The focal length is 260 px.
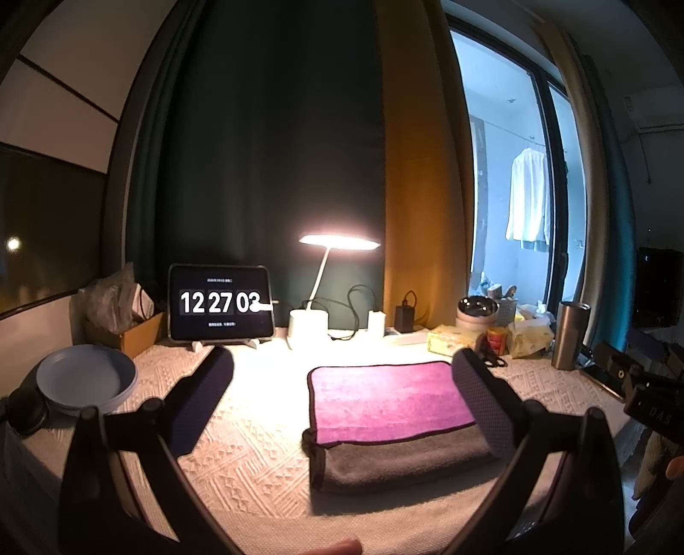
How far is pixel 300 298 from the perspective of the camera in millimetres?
677

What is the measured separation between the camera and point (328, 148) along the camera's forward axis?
61.2 cm

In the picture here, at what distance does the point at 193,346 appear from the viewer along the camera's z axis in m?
0.482

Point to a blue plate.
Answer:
[88,380]

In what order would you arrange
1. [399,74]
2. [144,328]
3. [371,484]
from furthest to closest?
1. [399,74]
2. [144,328]
3. [371,484]

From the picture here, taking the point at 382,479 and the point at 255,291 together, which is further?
the point at 255,291

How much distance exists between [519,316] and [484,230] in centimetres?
195.3

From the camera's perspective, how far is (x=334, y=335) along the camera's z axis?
2.206 feet

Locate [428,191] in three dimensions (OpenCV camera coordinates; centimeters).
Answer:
(24.1, -22.9, 65.1)

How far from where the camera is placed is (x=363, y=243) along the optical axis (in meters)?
0.518

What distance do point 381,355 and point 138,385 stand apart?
505 millimetres

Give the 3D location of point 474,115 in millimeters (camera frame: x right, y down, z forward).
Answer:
(1379, -1647, 2046)

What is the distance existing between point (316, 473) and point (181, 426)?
214mm

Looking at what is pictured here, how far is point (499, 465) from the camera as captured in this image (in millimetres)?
212

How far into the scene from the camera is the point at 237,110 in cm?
55.9

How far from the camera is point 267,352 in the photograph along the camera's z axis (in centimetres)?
54.4

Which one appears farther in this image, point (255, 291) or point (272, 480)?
point (255, 291)

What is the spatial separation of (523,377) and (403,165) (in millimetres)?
609
